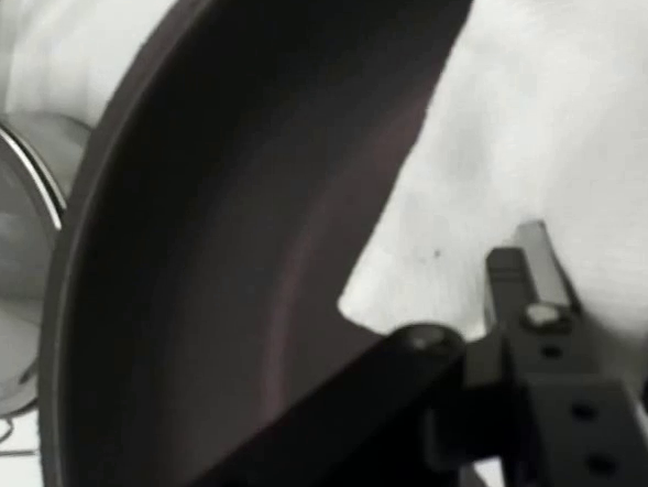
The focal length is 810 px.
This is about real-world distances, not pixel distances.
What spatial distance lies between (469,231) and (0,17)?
0.690 feet

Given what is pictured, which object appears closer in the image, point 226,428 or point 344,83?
point 344,83

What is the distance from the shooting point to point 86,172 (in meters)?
0.226

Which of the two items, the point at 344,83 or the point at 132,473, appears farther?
the point at 132,473

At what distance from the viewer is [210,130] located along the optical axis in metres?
0.226

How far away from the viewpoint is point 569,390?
0.098 metres

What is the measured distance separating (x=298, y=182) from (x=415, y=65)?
0.050 m

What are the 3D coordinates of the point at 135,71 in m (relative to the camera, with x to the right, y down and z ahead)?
(-0.047, -0.044, 0.211)

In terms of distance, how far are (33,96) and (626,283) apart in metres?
0.236

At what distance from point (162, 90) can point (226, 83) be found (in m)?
0.017

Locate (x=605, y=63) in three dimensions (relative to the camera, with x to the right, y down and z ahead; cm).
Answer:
(4.8, -3.1, 13.2)

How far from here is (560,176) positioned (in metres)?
0.142

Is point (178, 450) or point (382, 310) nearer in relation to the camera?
point (382, 310)

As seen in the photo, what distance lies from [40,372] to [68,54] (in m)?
0.111

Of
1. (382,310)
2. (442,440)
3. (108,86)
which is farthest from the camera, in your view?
(108,86)

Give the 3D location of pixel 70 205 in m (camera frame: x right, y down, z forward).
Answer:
(-0.068, -0.011, 0.230)

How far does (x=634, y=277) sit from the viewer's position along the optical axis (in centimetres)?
12.6

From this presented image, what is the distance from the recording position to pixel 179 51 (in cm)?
20.4

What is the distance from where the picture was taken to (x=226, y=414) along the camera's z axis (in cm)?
26.6

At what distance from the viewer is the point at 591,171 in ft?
0.442

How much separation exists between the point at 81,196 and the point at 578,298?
5.63 inches

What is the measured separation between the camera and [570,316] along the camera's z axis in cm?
12.1

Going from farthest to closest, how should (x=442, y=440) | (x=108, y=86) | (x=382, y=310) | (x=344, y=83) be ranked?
(x=108, y=86), (x=344, y=83), (x=382, y=310), (x=442, y=440)
